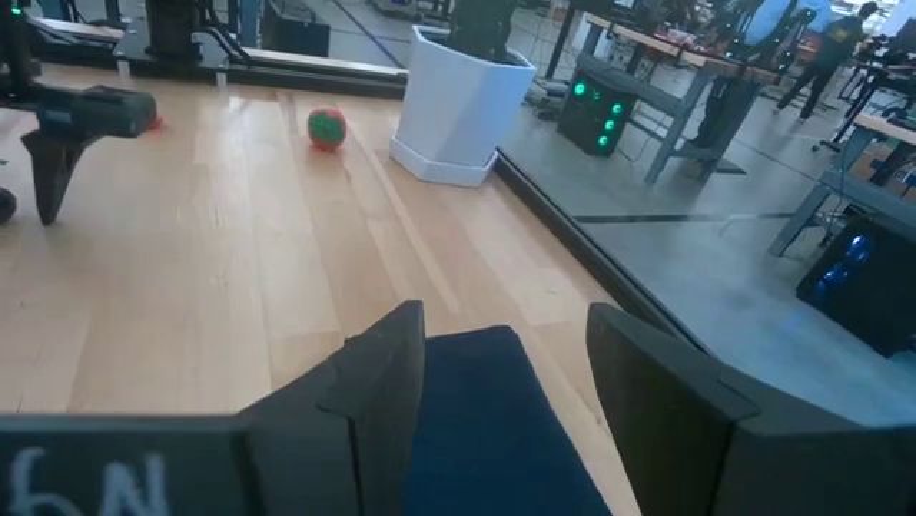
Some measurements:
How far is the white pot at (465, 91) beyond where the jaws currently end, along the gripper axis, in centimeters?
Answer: ~39.9 centimeters.
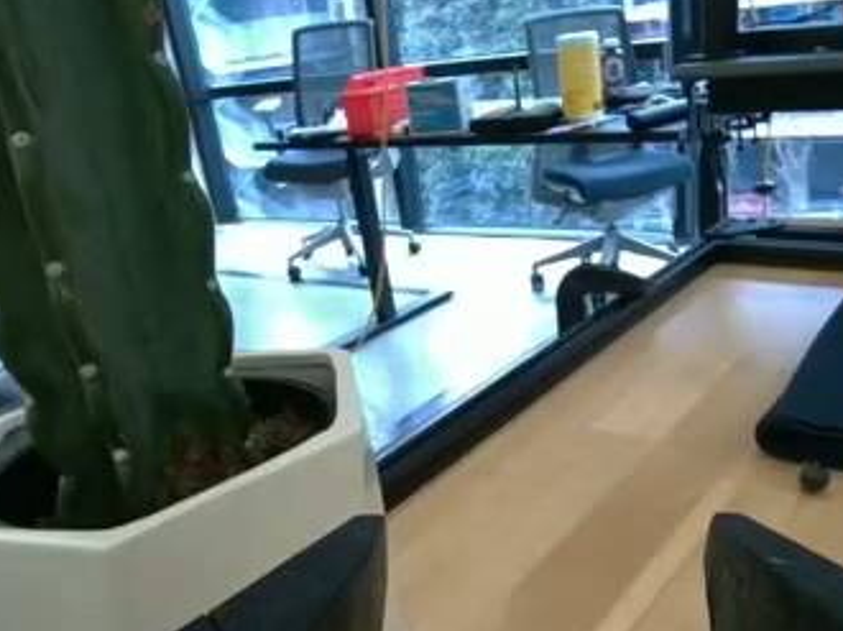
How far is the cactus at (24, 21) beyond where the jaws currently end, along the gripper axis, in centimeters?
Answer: ~11.5 centimeters.
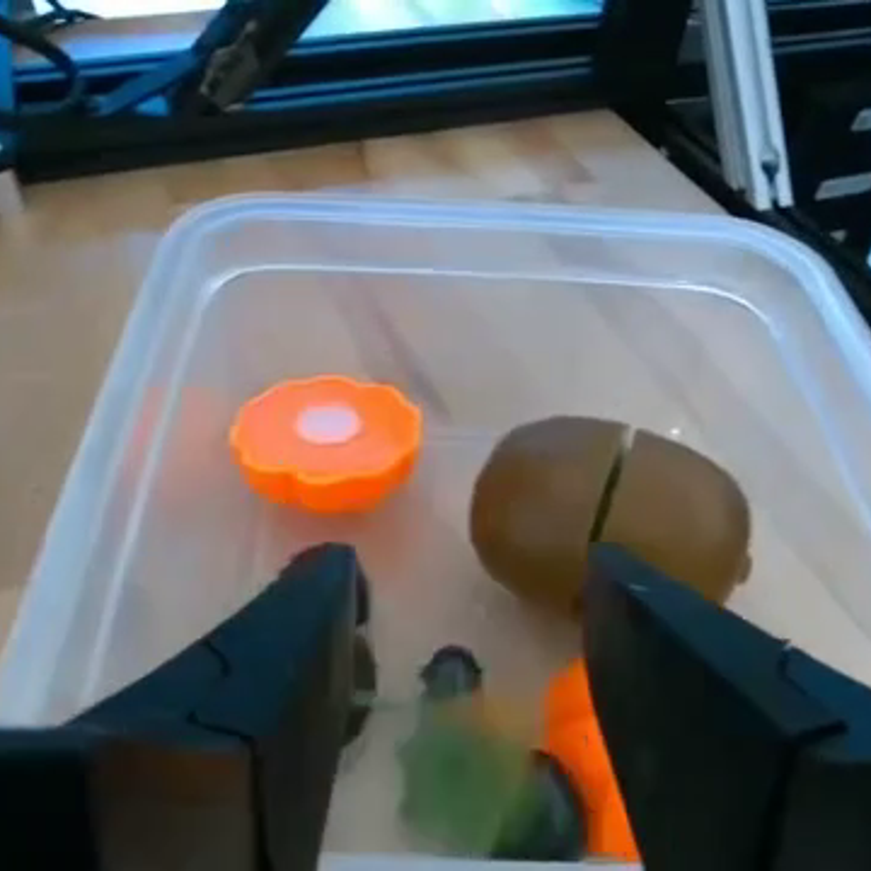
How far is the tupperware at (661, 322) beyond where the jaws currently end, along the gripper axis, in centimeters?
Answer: ~19.0 centimeters.
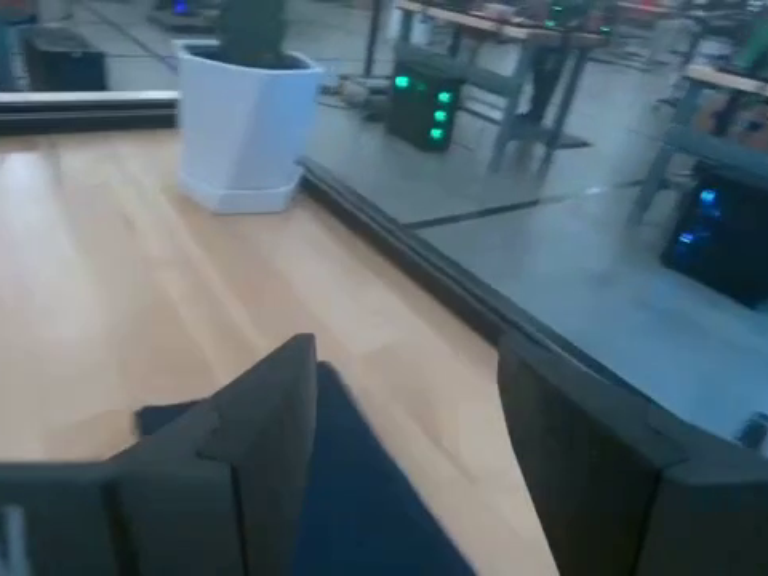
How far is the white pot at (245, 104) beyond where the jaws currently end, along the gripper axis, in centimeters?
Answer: ~38.7 centimeters.
